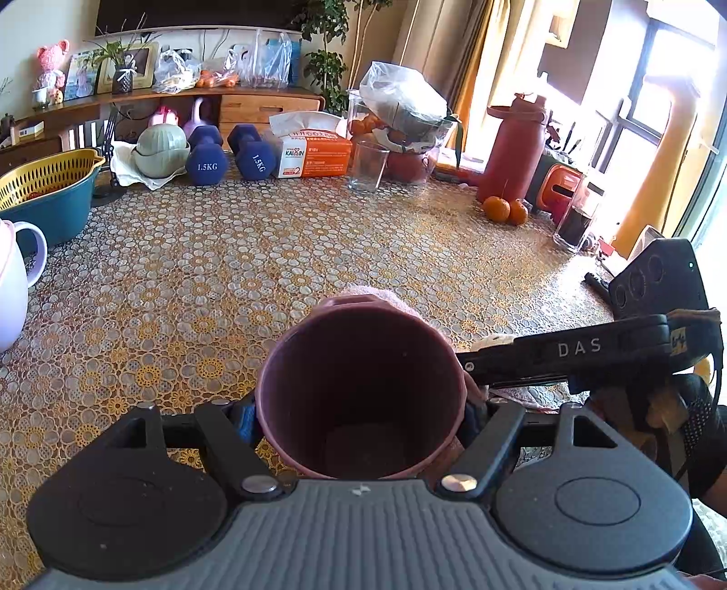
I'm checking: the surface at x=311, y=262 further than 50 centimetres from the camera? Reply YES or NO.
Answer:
NO
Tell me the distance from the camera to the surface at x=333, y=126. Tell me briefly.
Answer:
I'd say 53.1 centimetres.
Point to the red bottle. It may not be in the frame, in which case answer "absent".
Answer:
x=513, y=145
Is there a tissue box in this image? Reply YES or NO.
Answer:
YES
